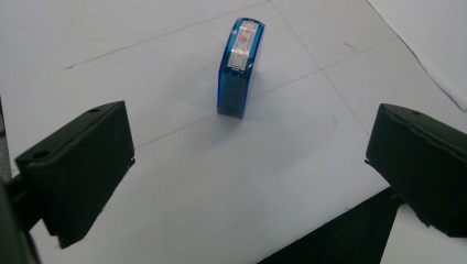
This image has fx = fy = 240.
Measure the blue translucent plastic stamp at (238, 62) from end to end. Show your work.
True span ≈ 6.9 cm
Opposite edges: (226, 115), (249, 18)
Span in the image = sqrt((249 - 226)^2 + (115 - 18)^2) = 100 px
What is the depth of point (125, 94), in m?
0.190
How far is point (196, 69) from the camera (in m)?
0.202
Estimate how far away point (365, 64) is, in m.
0.212
